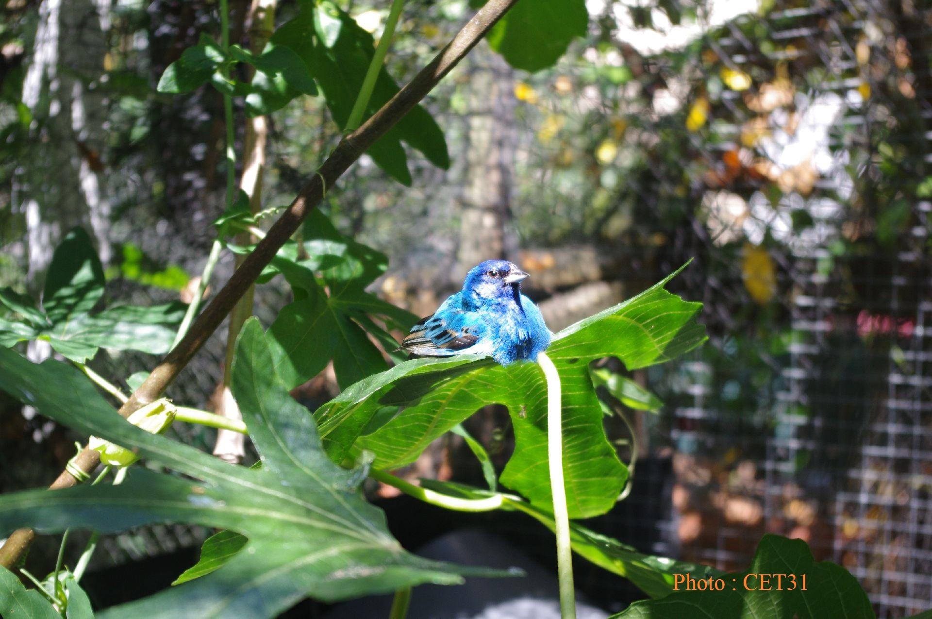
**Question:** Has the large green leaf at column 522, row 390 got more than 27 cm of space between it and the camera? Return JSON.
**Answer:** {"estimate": true}

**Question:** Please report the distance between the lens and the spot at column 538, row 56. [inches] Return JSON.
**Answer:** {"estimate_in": 28.1}

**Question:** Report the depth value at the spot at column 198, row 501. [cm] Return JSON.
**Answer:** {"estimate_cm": 36.1}

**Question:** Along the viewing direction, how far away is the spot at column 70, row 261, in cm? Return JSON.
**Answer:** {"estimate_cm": 67.2}

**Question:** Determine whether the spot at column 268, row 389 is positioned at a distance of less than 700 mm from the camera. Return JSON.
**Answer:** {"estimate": true}

